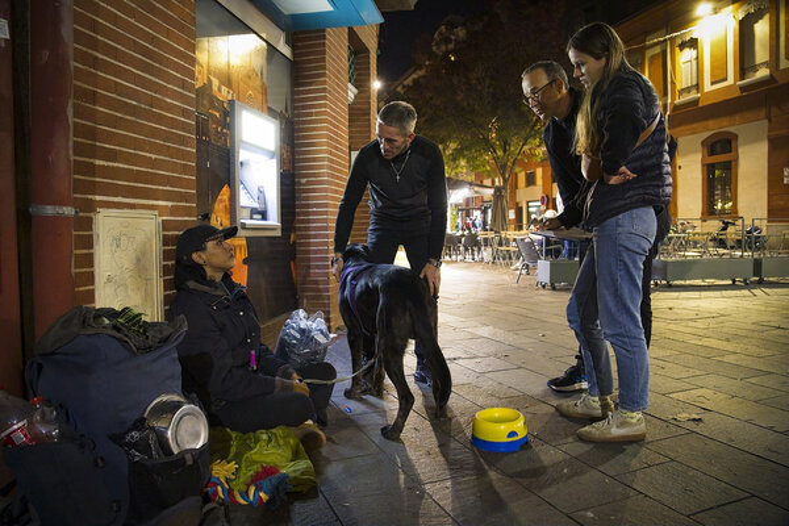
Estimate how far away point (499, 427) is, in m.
3.029
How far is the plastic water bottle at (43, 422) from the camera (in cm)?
186.0
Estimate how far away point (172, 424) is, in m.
1.999
